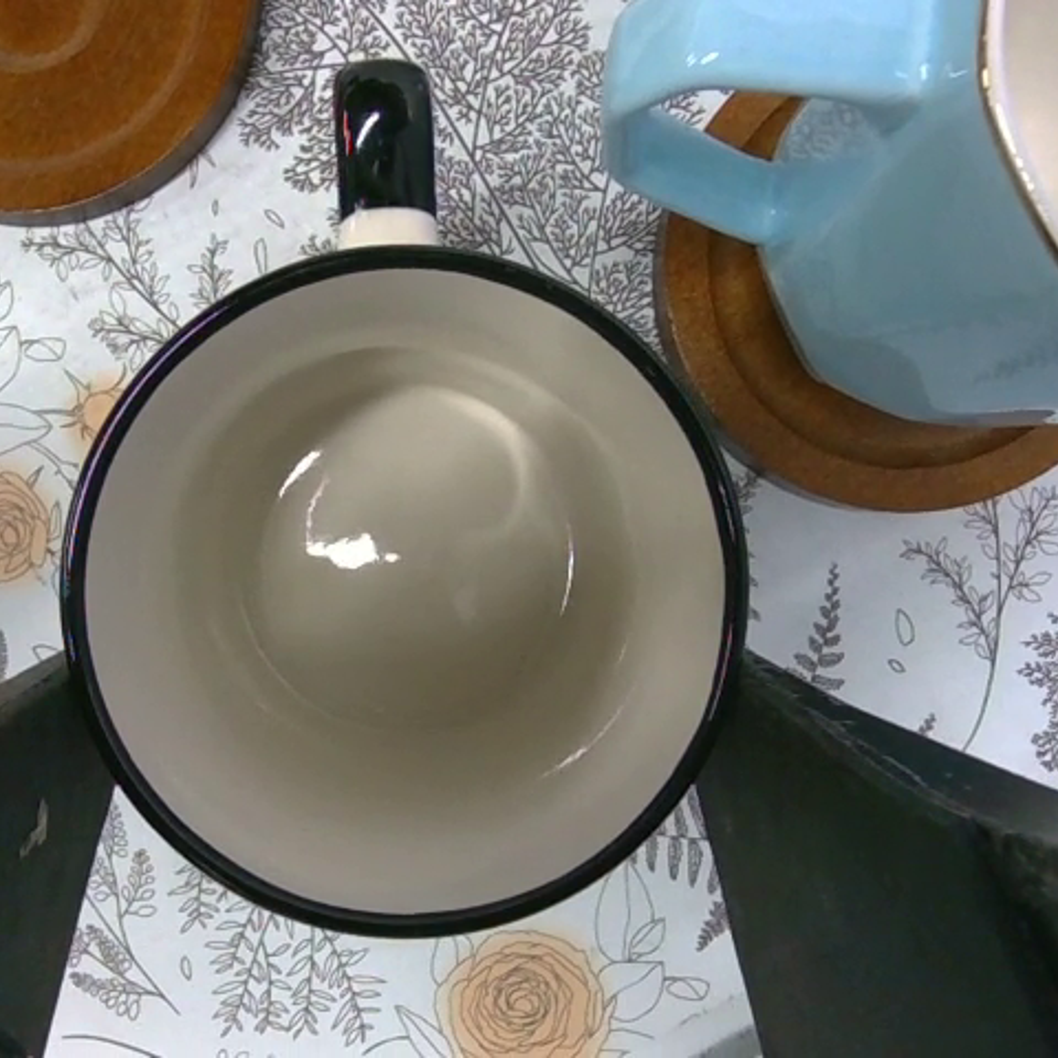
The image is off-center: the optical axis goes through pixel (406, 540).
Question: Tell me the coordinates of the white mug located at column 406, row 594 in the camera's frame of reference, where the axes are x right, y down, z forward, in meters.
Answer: (0.000, 0.008, 0.146)

